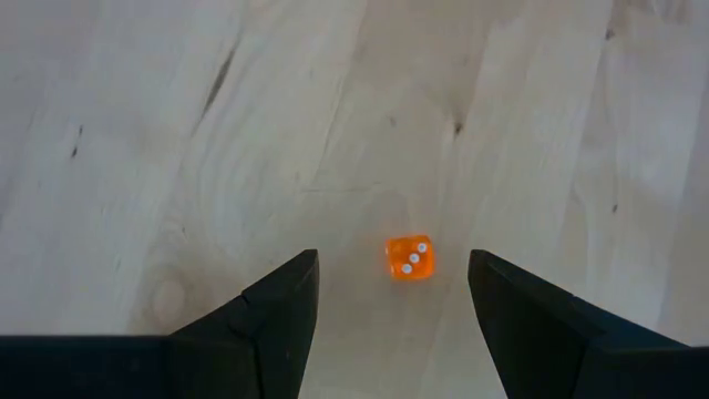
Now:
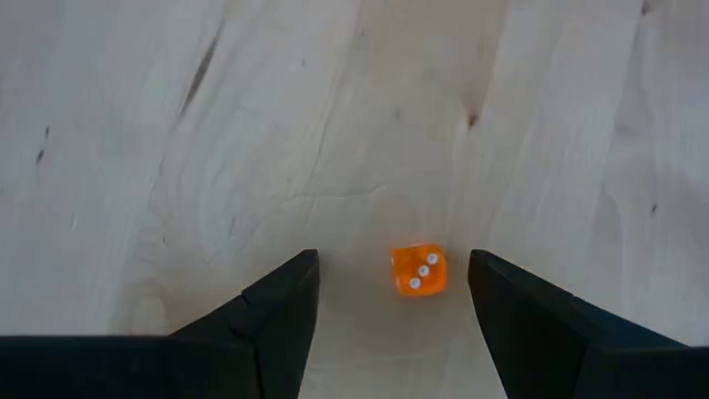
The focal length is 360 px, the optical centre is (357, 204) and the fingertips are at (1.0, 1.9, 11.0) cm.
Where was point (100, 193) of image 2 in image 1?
[125, 187]
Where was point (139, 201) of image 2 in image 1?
[161, 194]
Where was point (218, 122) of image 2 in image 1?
[234, 125]
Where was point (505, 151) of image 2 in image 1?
[487, 155]
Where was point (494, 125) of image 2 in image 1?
[477, 132]
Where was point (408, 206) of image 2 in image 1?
[401, 202]
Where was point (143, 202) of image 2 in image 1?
[165, 196]
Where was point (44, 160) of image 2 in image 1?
[77, 156]
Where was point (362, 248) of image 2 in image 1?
[360, 239]
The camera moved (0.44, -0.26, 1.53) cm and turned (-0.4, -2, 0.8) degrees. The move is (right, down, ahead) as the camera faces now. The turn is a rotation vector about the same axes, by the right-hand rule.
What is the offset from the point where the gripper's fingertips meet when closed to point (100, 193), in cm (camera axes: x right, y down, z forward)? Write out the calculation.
Match in image 1: (125, 187)
Lens distortion: small
With the camera's turn undone = (125, 187) rotated by (0.4, 2, -0.8) degrees = (142, 188)
Shift in x = 142 - 100 = 42 px
Pixels from centre = 142 - 357 = -215 px
Depth = (focal length * move right - pixels from centre * move ahead) / shift = (360 * 0.44 - (-215) * 1.53) / 42 = (158.4 - (-328.95)) / 42 = 487.35 / 42 = 11.6 cm
Right of the camera = (x - centre x) * depth / focal length = (100 - 357) * 11.6 / 360 = -8.3 cm
Down from the camera = (y - centre y) * depth / focal length = (193 - 204) * 11.6 / 360 = -0.4 cm
Offset = (right, down, depth) - fingertips = (-8.3, -0.4, 11.6) - (1.0, 1.9, 11.0) = (-9.3, -2.3, 0.6) cm
Between the fingers? no
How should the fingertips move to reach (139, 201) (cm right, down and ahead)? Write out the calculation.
Match in image 1: (161, 194)
Lens distortion: small
With the camera's turn undone = (161, 194) rotated by (0.4, 2, -0.8) degrees = (177, 194)
Shift in x = 177 - 139 = 38 px
Pixels from centre = 177 - 357 = -180 px
Depth = (focal length * move right - pixels from centre * move ahead) / shift = (360 * 0.44 - (-180) * 1.53) / 38 = (158.4 - (-275.4)) / 38 = 433.8 / 38 = 11.4 cm
Right of the camera = (x - centre x) * depth / focal length = (139 - 357) * 11.4 / 360 = -6.9 cm
Down from the camera = (y - centre y) * depth / focal length = (201 - 204) * 11.4 / 360 = -0.1 cm
Offset = (right, down, depth) - fingertips = (-6.9, -0.1, 11.4) - (1.0, 1.9, 11.0) = (-7.9, -2.0, 0.4) cm
Between the fingers? no
